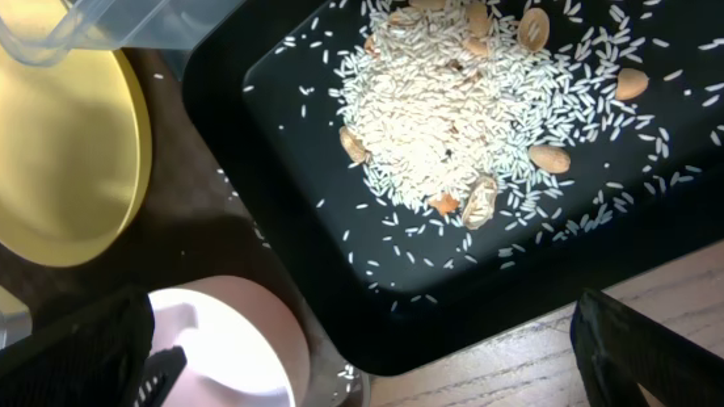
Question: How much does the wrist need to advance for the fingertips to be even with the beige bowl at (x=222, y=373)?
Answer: around 5.0 in

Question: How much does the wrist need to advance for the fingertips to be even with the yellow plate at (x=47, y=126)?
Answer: around 8.3 in

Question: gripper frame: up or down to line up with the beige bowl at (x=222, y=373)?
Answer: down

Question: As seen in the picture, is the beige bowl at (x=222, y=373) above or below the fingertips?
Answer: below

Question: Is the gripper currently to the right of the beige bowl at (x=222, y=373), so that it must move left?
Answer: yes

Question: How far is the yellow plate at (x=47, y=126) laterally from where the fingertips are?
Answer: 8.7 in left

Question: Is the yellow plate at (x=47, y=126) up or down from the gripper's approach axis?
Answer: down

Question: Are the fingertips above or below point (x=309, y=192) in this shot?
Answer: below

